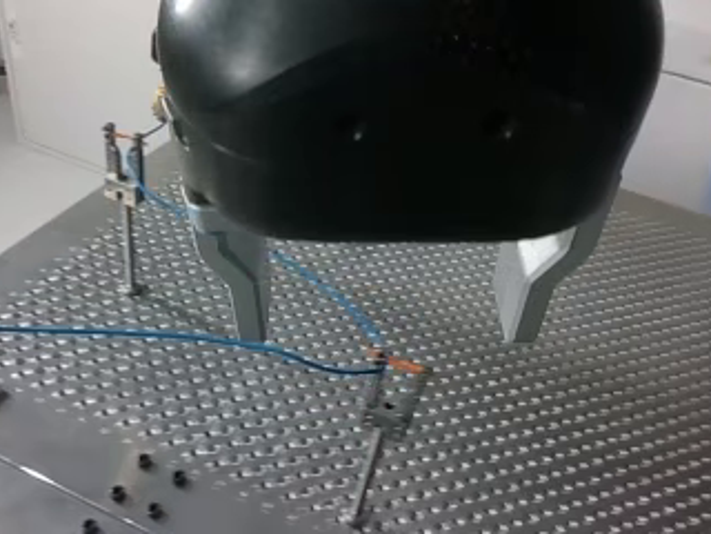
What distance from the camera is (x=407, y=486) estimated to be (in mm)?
520

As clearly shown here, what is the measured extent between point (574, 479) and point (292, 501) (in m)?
0.232

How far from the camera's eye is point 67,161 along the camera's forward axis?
2.004 m

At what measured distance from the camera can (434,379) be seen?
24.13 inches

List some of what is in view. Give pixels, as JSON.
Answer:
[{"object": "blue cable", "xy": [134, 334]}]

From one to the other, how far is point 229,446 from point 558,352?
33.6cm

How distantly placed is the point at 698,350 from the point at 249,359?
1.501 ft

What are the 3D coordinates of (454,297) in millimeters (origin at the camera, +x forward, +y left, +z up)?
(708, -103, -31)

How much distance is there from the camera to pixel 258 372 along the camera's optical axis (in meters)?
0.585

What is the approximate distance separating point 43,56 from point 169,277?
1444mm

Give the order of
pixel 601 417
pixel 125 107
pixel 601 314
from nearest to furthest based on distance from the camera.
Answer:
pixel 601 417, pixel 601 314, pixel 125 107

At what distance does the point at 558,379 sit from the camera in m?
0.637

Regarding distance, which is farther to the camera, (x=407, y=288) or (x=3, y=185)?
(x=3, y=185)

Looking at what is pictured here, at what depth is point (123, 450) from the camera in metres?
0.499

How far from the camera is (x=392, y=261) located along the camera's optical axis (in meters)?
0.739

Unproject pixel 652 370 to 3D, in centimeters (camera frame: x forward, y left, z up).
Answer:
(66.7, -28.9, -10.1)

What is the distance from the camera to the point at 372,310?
671 mm
